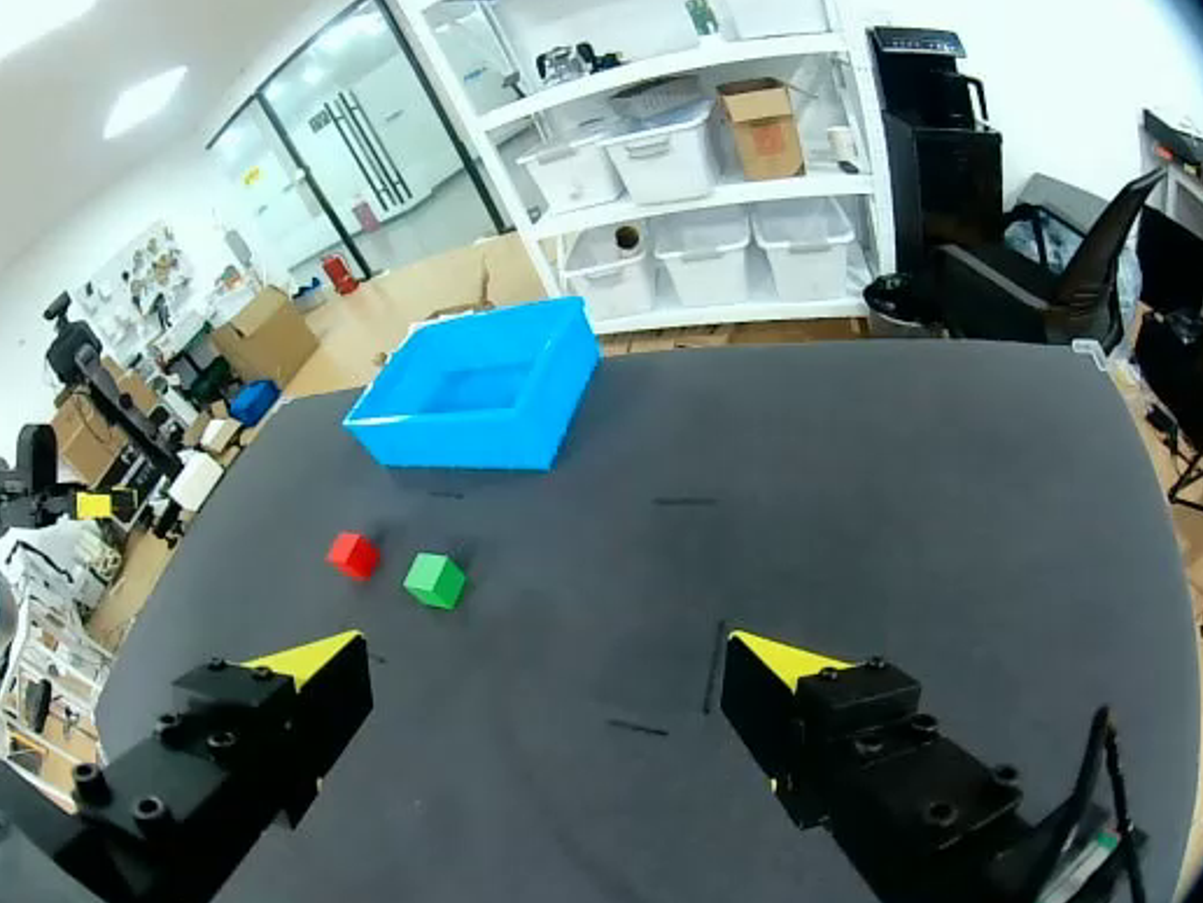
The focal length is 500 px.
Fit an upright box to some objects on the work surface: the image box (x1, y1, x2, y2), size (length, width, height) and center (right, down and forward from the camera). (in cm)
- green cube: [403, 553, 466, 609], [3.5, 3.3, 2.7], [-12.2, 9.9, 34.7] cm

